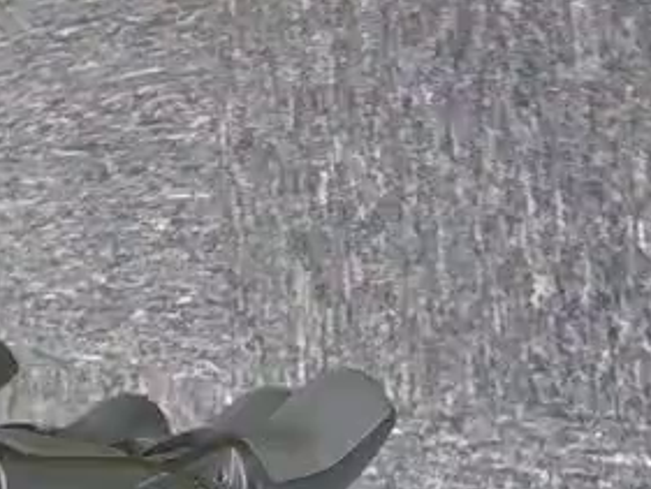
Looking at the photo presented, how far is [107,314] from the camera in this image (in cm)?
68.2

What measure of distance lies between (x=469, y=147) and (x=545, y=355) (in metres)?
0.113

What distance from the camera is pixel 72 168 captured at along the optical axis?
26.96 inches

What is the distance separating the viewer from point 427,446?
582mm

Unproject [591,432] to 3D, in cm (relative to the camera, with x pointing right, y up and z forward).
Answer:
(12.7, -9.1, 54.1)

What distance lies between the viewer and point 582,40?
52.2 centimetres

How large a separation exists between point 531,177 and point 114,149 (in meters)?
0.277

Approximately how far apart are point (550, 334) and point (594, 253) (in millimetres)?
47

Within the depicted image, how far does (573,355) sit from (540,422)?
0.130 feet

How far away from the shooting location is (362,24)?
1.886 ft

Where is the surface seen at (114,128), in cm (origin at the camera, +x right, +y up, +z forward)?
(-14.3, 7.8, 66.6)

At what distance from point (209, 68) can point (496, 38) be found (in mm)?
181

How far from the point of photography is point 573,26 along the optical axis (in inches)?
20.61

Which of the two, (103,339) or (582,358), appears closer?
(582,358)

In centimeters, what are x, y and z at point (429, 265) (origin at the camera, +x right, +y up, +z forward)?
(5.3, -1.0, 57.1)

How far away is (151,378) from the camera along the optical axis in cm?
66.7

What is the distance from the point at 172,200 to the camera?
2.122 ft

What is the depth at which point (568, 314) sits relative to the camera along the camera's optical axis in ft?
1.771

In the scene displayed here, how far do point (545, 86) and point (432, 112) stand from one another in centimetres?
6.1
